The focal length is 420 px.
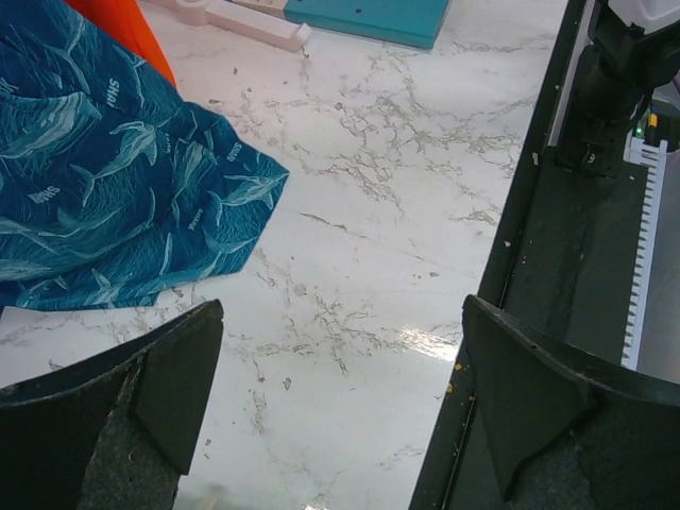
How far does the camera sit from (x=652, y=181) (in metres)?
0.460

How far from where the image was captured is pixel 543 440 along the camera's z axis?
0.289ft

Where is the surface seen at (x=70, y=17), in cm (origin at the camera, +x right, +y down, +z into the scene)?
(-15.7, -13.6, 23.4)

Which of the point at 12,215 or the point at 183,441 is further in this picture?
the point at 12,215

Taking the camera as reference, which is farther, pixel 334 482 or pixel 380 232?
pixel 380 232

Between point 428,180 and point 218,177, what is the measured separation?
0.235 metres

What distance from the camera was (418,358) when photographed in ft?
1.304

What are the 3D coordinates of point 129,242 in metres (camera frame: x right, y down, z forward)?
(-0.223, -0.014, 0.425)

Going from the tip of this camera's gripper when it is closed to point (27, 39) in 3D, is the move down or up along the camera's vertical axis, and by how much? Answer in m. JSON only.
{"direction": "up", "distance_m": 0.131}

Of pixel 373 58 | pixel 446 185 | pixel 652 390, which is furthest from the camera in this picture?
pixel 373 58

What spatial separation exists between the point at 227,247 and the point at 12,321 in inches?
9.29

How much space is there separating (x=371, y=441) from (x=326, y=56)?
477 mm

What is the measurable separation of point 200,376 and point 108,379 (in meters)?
0.047

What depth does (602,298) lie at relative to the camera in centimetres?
40.9

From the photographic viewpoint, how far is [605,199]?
452mm

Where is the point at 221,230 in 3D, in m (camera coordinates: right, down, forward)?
(-0.132, -0.028, 0.440)

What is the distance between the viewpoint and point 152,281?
42.2cm

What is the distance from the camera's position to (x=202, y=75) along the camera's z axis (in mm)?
555

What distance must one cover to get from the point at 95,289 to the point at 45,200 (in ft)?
0.478

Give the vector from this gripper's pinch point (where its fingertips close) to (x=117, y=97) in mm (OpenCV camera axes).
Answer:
(-150, -125, 125)

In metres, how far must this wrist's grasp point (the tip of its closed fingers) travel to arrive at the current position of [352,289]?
0.278

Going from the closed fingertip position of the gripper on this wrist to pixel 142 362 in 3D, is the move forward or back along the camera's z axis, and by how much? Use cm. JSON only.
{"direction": "back", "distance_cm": 5.8}

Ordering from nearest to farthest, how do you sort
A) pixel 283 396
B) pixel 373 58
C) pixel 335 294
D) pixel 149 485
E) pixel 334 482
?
pixel 149 485, pixel 334 482, pixel 283 396, pixel 335 294, pixel 373 58

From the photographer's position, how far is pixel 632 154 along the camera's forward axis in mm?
476

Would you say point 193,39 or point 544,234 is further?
point 193,39

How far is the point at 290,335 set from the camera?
411 mm
